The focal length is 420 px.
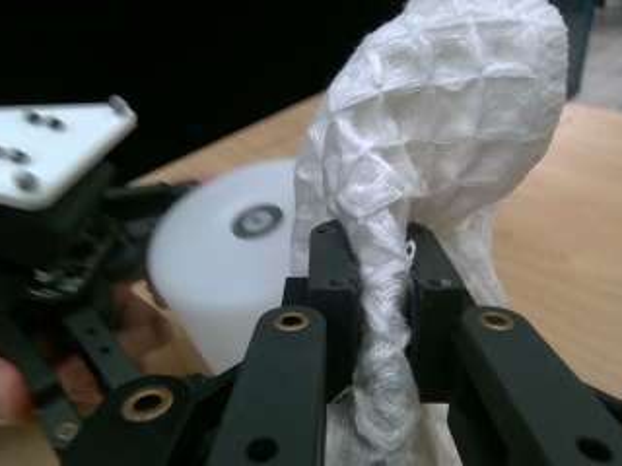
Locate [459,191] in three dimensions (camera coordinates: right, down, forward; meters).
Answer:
(0.037, -0.010, 0.102)

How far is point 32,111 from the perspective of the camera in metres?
0.15

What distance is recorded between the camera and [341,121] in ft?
0.31

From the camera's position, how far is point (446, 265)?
82 millimetres

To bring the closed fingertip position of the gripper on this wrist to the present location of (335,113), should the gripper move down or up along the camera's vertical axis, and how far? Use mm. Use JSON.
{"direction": "up", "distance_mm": 34}

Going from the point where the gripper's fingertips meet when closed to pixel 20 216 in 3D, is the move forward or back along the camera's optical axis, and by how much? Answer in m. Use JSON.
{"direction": "forward", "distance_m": 0.026}

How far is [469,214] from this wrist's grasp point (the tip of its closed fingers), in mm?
31

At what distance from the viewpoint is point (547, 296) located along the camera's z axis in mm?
256

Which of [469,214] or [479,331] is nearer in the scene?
[479,331]

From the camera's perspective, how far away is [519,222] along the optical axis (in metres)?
0.32

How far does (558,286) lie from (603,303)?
0.085ft

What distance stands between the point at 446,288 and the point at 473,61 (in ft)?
0.16

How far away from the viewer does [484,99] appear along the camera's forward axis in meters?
0.09

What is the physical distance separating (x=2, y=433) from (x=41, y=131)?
0.685 feet

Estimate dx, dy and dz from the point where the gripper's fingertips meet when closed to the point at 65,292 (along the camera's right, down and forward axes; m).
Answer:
(-0.106, 0.016, 0.050)

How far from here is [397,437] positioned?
77 millimetres

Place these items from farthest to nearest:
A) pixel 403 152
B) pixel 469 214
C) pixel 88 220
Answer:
1. pixel 88 220
2. pixel 469 214
3. pixel 403 152

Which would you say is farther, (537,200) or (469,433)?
(537,200)

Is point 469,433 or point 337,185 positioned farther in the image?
point 337,185

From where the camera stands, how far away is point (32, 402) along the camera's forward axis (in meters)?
0.14

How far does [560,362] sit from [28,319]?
17.6 centimetres

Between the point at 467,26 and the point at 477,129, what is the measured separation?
2.2cm

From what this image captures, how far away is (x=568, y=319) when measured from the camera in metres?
0.24

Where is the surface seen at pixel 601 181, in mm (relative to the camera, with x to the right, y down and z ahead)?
(241, -43, 336)

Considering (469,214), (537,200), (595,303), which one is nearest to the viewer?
(469,214)

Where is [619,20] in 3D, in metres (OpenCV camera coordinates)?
(1.987, -1.374, 2.598)

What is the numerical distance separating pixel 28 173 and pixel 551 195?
348 millimetres
